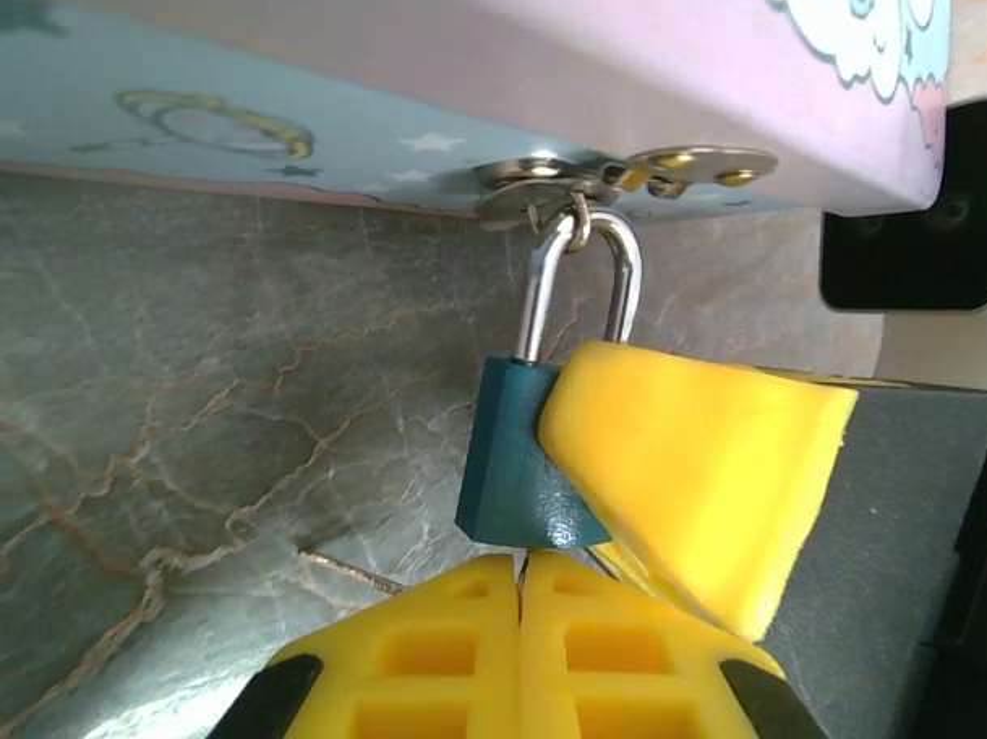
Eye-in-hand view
What depth would a depth sensor at the camera report for the padlock at (516, 467)? A rough figure will do.
Roughly 3in.
the move, not forward, that aims the claw at the tin at (405, 75)? A rough figure will do.
Left 0in, then up 3in.
Gripper pointing at the padlock at (516, 467) with under 0.3in of offset from its axis?
No.
Along the direction of approach, how far does the silver shackle at (581, 284) lie ahead of the tips? A rough figure will do.
Roughly 3in.
How much distance separates the camera from the tin at (405, 75)? A rough figure will do.
Roughly 2in.
